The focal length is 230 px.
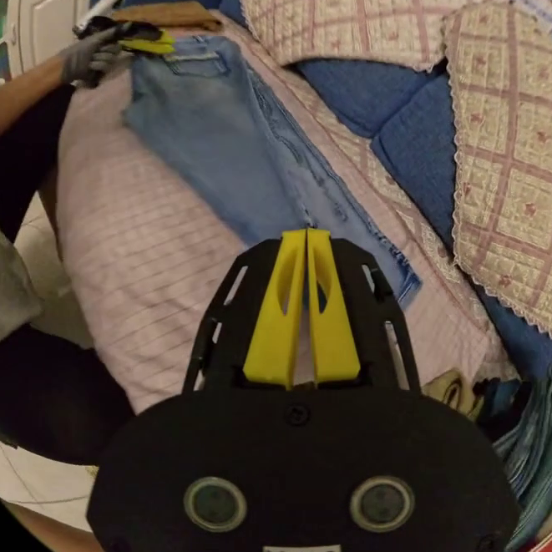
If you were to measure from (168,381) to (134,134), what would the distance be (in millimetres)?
342

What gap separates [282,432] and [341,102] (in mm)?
601

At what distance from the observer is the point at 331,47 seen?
1.173 ft

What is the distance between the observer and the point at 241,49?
46.1cm

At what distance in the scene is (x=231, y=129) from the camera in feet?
1.136

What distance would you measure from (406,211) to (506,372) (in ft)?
1.489

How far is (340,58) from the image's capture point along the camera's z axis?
367mm

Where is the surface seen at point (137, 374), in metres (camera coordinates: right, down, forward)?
(-0.140, 0.101, 0.208)

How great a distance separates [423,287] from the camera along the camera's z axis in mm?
352

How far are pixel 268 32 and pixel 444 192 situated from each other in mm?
662

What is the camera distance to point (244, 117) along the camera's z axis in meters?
0.364

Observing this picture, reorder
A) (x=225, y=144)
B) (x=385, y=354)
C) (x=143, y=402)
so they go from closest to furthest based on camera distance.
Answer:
1. (x=385, y=354)
2. (x=143, y=402)
3. (x=225, y=144)

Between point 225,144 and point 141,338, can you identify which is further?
point 225,144

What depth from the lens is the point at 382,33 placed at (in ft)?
0.944

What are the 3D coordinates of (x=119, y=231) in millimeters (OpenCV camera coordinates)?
(-189, -44, 246)

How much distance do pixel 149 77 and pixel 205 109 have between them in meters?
0.146

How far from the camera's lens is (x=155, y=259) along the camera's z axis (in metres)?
0.251

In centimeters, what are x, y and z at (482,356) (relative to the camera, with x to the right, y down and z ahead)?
(37.9, 17.4, 32.3)

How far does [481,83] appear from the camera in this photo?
221 millimetres

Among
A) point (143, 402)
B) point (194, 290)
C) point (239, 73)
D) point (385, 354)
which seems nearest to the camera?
point (385, 354)

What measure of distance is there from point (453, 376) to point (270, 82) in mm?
714

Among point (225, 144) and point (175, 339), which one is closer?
point (175, 339)

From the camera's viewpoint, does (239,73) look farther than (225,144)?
Yes
